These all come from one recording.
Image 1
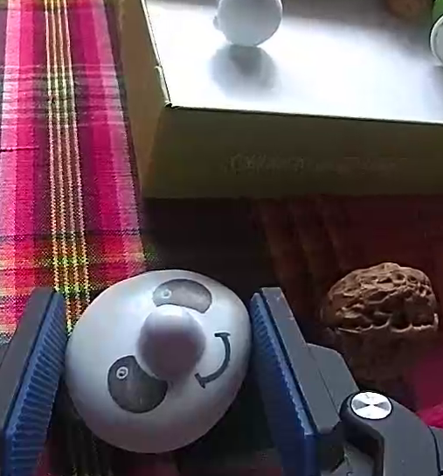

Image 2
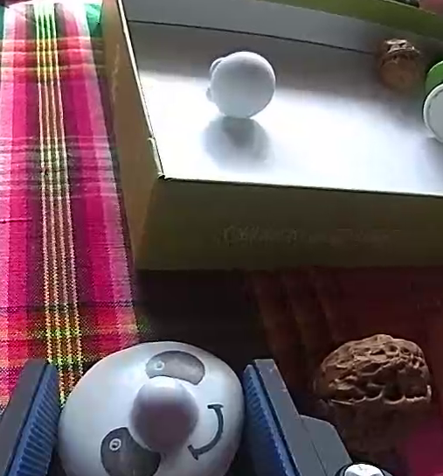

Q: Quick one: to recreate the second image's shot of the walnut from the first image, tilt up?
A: Yes
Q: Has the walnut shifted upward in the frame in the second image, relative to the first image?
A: No
